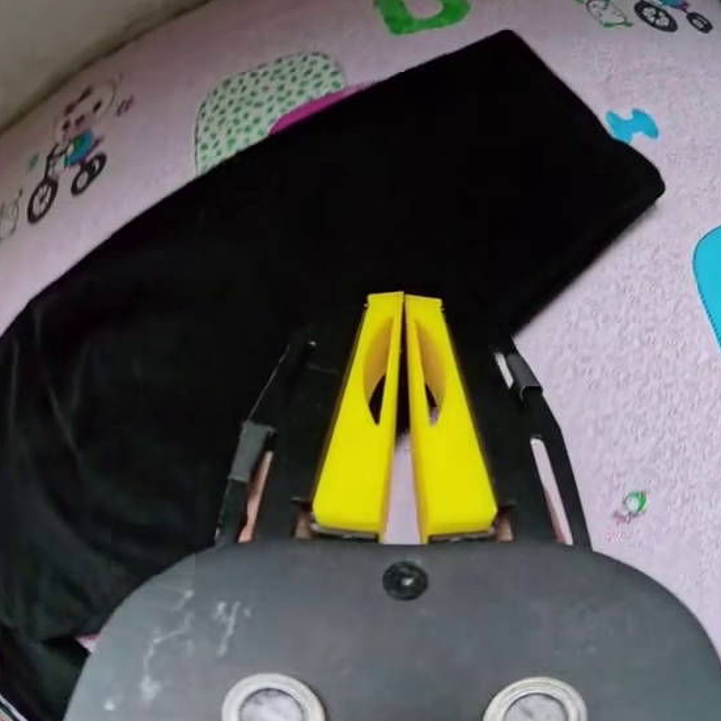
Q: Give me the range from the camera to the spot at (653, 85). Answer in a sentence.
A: The depth is 0.222m.
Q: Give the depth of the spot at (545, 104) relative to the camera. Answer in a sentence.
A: It's roughly 0.235m from the lens.
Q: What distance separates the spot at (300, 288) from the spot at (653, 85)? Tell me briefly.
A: Roughly 0.400m.
